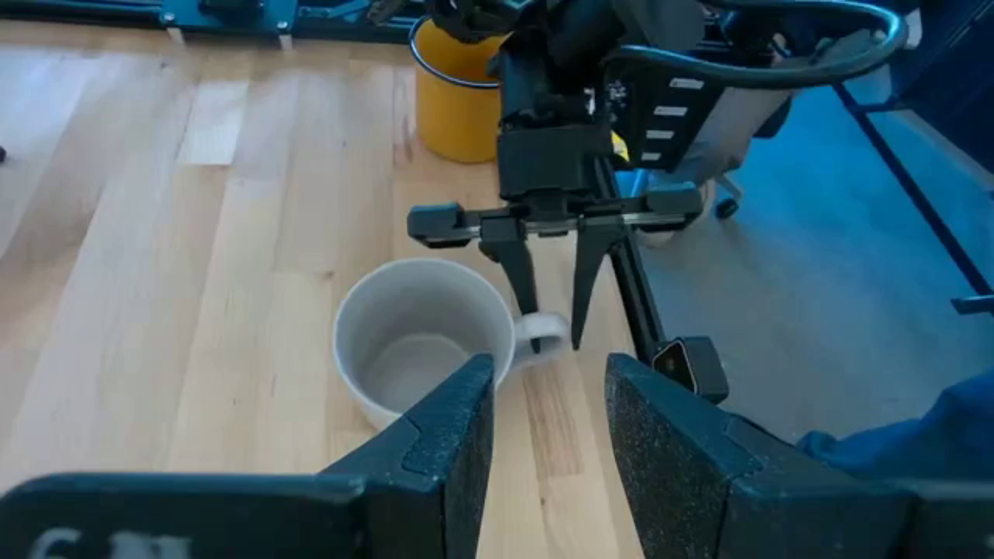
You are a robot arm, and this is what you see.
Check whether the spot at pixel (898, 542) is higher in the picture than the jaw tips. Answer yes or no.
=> No.
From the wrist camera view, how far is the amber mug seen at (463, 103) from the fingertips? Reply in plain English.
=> From the fingertips, the distance to the amber mug seen at (463, 103) comes to 36.9 cm.
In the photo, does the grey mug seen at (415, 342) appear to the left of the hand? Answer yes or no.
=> yes
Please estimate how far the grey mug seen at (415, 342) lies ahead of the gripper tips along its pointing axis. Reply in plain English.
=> Only counting the approach direction, the grey mug seen at (415, 342) is forward of the fingertip plane by 23.8 cm.
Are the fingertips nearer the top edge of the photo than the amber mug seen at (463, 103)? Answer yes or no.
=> No.
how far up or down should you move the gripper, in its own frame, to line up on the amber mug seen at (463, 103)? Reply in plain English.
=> In the gripper's frame, the vertical correction needed to align with the amber mug seen at (463, 103) is 5.5 cm up.
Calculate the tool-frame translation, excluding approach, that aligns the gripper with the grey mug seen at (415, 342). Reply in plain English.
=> To center the grey mug seen at (415, 342) on the tool axis, the gripper moves 7.4 cm left and 11.1 cm down.
